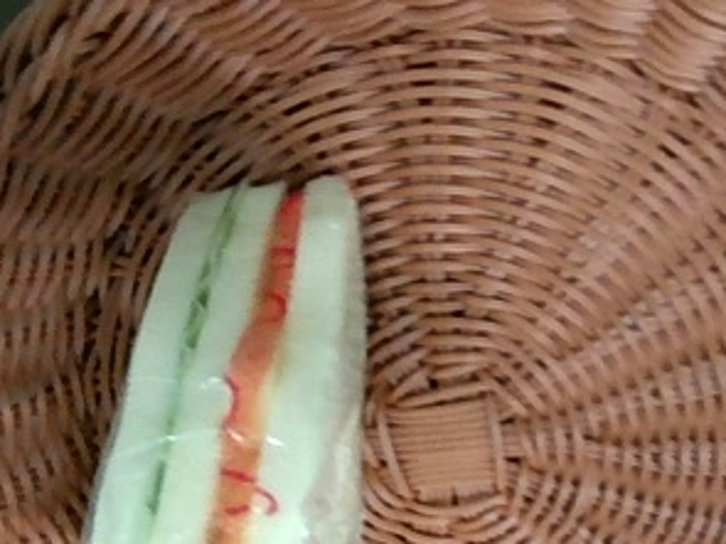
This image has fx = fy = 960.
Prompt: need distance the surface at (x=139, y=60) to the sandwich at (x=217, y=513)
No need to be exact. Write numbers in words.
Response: Four inches.

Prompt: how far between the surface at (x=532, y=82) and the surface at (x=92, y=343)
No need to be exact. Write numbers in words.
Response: Six inches.

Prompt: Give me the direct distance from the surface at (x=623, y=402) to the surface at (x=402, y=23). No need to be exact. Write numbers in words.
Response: Four inches.

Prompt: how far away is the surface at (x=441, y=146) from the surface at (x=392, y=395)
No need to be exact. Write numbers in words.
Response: Three inches.

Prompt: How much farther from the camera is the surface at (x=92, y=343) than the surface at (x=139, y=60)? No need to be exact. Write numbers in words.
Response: Two inches.

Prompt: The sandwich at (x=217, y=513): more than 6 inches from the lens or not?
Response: Yes.

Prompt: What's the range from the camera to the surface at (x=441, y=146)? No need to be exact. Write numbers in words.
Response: Ten inches.

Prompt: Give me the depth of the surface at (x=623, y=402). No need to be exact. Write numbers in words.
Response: Ten inches.

